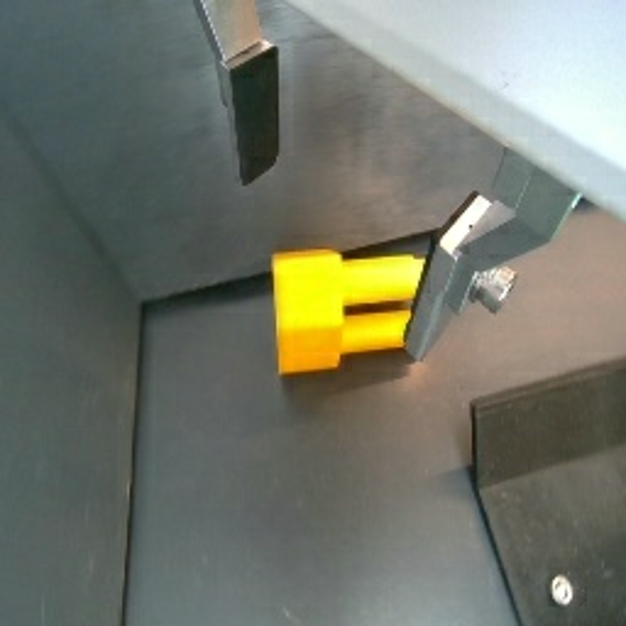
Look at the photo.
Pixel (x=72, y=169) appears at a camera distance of 0.27 m.
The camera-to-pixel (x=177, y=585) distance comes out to 0.21 m.
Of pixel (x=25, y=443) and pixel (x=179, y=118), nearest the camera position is pixel (x=25, y=443).
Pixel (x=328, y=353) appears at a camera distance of 0.25 m.
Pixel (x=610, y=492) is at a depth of 0.22 m.
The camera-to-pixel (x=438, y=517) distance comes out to 0.22 m.
